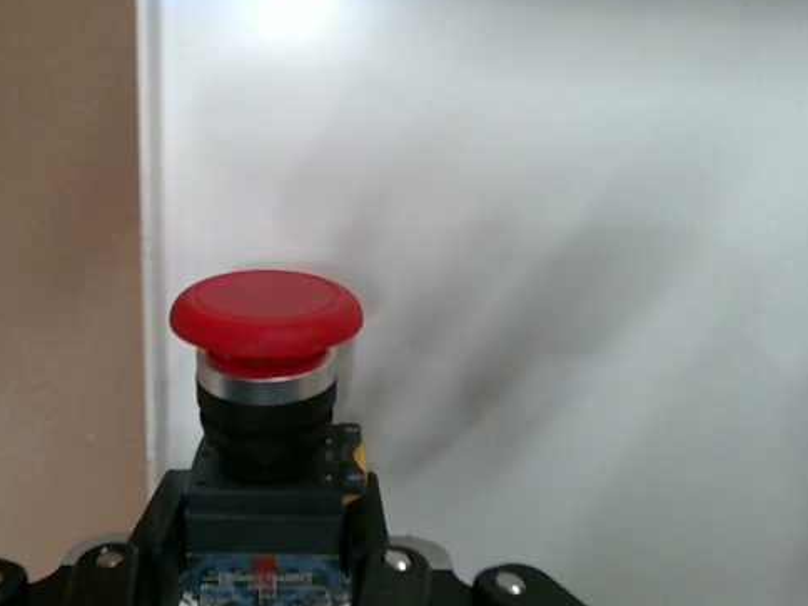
would the red cap be more than 20 mm across
Answer in JSON. -> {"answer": true}
Please tell me the depth of the red cap as seen from the camera. [millimetres] Answer in JSON. -> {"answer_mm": 124}
